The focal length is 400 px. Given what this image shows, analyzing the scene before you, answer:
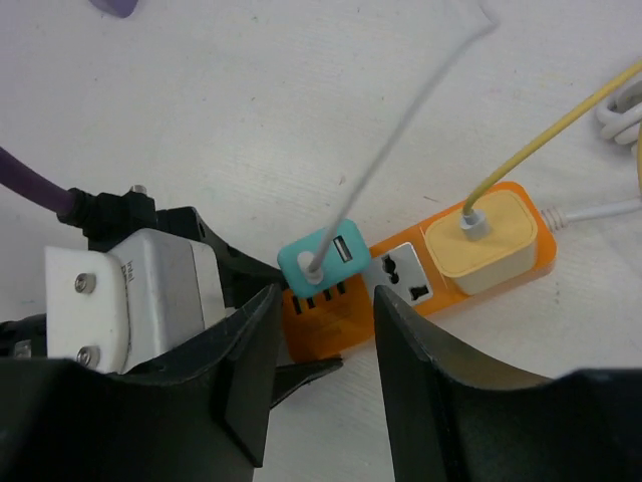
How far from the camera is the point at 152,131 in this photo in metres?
0.330

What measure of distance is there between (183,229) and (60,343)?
7.7 centimetres

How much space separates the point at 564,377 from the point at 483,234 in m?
0.160

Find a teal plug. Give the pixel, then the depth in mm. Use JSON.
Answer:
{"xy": [321, 256], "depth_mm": 174}

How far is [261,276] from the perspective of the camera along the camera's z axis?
0.734 ft

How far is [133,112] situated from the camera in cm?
33.7

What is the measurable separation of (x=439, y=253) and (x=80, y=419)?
0.176 meters

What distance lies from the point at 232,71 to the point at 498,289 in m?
0.259

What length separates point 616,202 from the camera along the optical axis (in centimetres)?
23.3

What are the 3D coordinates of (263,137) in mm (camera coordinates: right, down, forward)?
(-50, -84, 301)

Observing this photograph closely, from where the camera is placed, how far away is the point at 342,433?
254 millimetres

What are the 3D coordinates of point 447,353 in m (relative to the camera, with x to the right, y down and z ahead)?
(0.025, 0.022, 0.082)

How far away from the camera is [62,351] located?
99mm

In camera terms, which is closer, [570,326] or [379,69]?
[570,326]

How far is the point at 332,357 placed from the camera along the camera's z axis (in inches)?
9.12

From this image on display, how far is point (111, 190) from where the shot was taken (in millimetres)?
332

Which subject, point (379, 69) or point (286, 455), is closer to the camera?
point (286, 455)

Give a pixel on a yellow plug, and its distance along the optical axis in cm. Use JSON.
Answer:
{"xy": [482, 236], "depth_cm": 18.3}

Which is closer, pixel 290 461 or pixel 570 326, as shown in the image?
pixel 290 461
